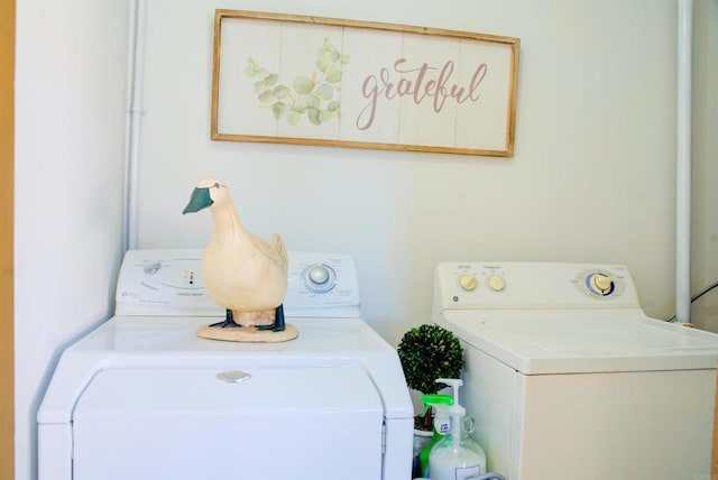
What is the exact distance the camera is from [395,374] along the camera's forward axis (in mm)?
942

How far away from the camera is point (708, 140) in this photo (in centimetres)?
178

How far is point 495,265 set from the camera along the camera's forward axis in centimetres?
150

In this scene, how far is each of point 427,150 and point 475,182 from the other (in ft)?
0.61

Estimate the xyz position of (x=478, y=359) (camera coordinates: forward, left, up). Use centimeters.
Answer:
(115, -26, -26)

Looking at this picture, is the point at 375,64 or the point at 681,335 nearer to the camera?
the point at 681,335

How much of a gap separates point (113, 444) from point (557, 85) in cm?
157

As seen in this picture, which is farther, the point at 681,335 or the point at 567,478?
the point at 681,335

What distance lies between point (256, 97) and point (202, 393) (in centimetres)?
96

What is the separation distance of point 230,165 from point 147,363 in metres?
0.78

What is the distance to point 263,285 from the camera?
104 cm

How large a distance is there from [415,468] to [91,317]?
0.78 meters

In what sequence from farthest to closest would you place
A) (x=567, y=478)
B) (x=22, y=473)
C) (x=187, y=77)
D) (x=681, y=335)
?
1. (x=187, y=77)
2. (x=681, y=335)
3. (x=567, y=478)
4. (x=22, y=473)

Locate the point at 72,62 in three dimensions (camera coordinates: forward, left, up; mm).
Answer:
(991, 534, 331)

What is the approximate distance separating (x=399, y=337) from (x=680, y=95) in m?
1.19

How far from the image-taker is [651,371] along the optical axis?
1.02 m

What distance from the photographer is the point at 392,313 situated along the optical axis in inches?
64.2

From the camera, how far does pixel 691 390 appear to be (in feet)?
3.38

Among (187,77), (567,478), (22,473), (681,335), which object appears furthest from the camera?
(187,77)

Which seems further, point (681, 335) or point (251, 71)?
point (251, 71)

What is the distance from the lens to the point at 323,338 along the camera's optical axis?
3.64ft

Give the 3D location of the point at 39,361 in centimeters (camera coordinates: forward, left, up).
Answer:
(85, 51, -20)

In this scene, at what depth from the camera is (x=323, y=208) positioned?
159 centimetres
